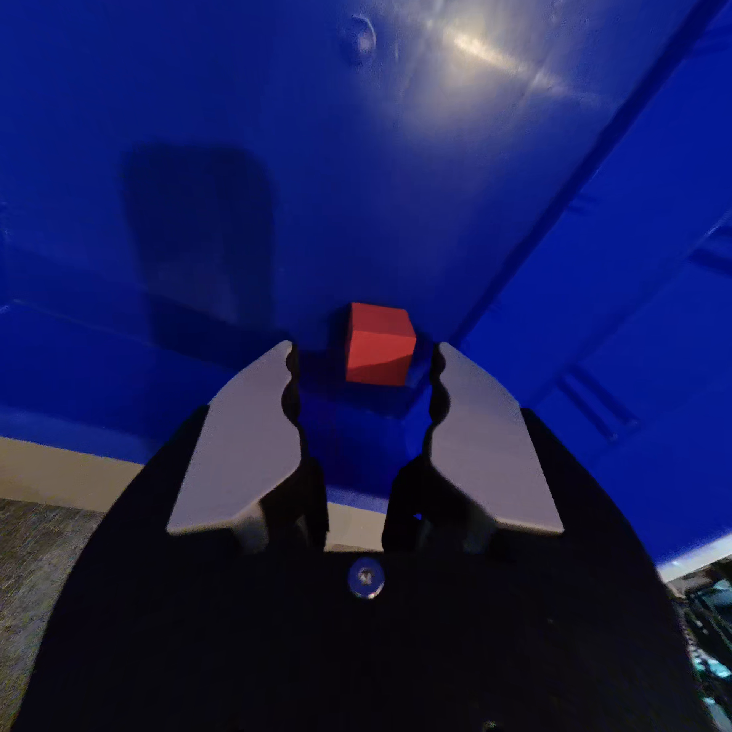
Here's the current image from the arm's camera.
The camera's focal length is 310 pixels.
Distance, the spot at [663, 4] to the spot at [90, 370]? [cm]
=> 22.2
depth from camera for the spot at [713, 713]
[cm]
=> 177.8
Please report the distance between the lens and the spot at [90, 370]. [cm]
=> 12.0
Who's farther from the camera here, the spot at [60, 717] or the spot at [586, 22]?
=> spot at [586, 22]
